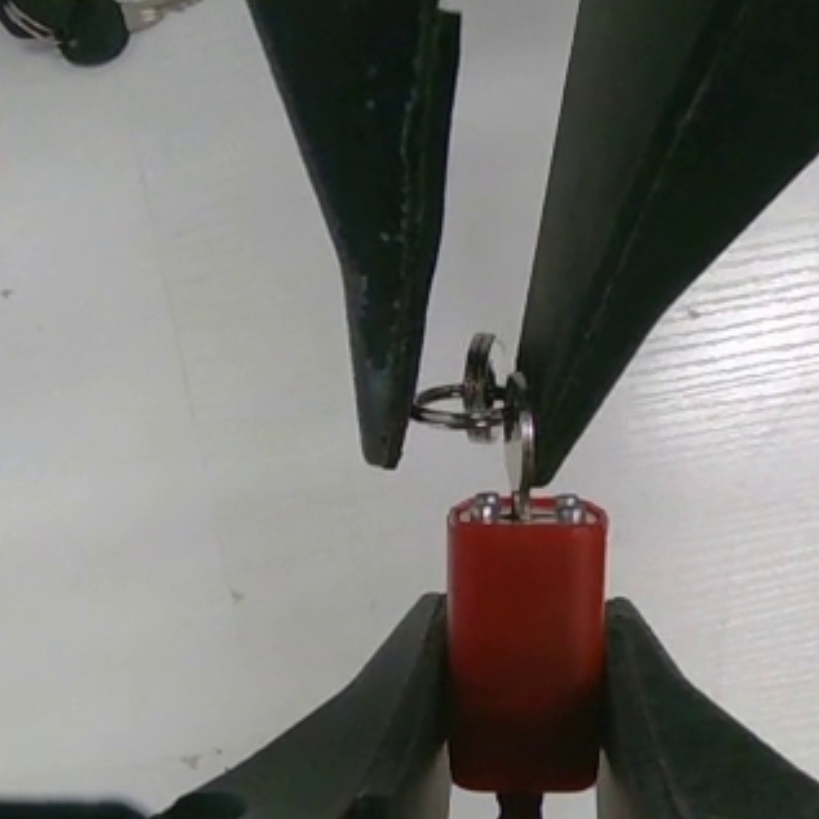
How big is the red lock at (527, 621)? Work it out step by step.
True size: about 3.1 cm
Opposite edges: (527, 515), (527, 791)
Size in the image = 791 - 515 = 276 px
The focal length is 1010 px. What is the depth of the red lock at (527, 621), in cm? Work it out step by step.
Distance = focal length * true size / size in the image = 1010 * 3.1 / 276 = 11.3 cm
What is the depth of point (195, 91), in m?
0.331
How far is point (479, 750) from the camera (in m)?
0.112
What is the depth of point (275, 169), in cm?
33.2
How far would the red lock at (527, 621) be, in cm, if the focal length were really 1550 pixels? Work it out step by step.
Distance = focal length * true size / size in the image = 1550 * 3.1 / 276 = 17.4 cm
